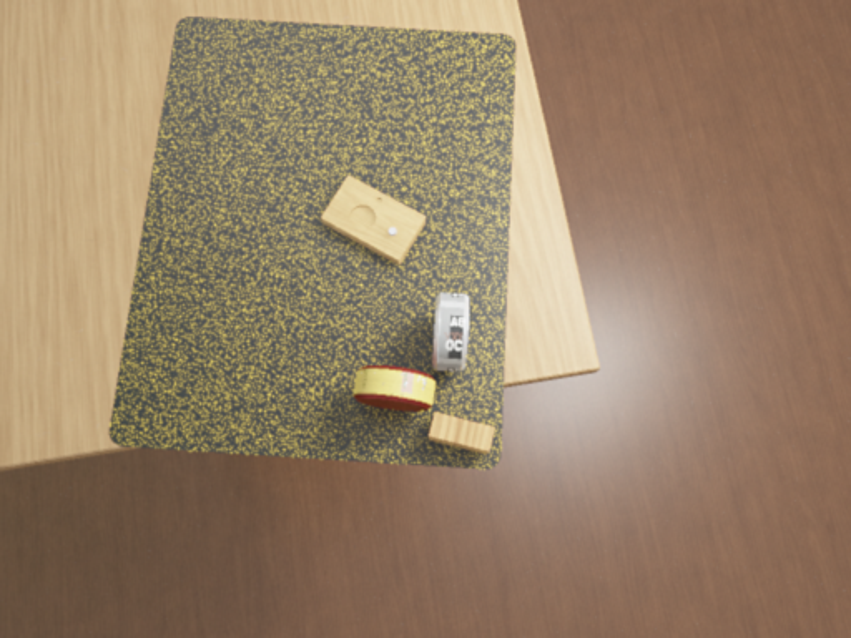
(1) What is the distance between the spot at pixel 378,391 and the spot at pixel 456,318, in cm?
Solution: around 11.1 centimeters
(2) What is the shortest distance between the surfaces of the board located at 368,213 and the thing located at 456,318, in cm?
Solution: around 7.0 centimeters
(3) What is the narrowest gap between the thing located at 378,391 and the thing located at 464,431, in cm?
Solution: around 0.6 centimeters
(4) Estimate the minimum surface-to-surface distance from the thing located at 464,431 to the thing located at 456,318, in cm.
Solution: around 4.6 centimeters
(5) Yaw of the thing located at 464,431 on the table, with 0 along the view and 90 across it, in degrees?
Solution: around 76 deg
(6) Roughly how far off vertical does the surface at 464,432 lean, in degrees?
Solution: around 90 deg
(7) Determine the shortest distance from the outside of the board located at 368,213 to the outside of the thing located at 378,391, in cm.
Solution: around 13.6 centimeters
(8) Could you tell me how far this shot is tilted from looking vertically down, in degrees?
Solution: around 14 deg
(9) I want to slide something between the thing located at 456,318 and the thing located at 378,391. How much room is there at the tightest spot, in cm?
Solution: around 1.0 centimeters
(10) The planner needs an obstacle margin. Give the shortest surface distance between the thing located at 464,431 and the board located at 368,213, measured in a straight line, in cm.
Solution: around 18.3 centimeters
